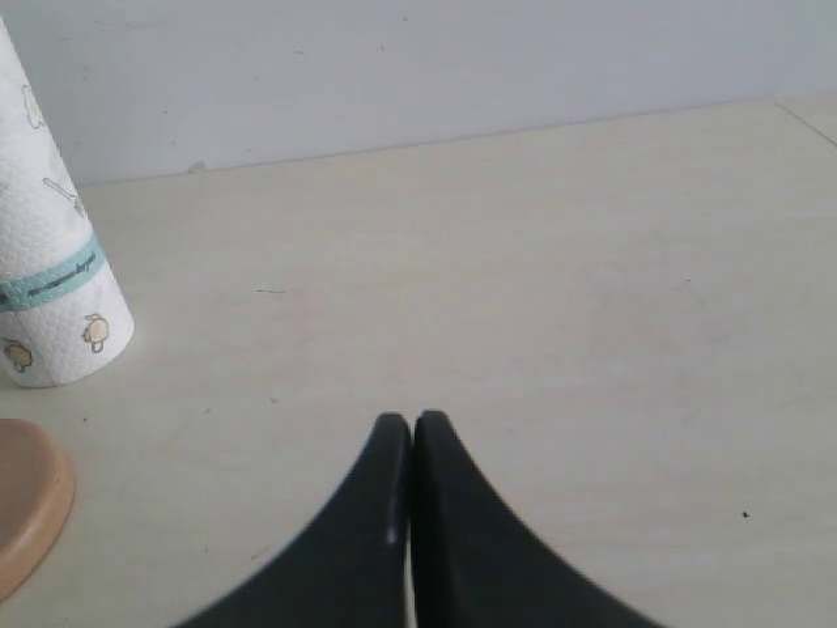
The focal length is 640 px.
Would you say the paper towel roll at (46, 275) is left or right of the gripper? left
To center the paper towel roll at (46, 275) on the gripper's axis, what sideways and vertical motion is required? 21.5 cm to the left, then 5.5 cm down
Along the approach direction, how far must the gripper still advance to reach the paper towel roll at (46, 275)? 26.3 cm
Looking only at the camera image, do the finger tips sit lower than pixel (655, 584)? no
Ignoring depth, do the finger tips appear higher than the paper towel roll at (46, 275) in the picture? no
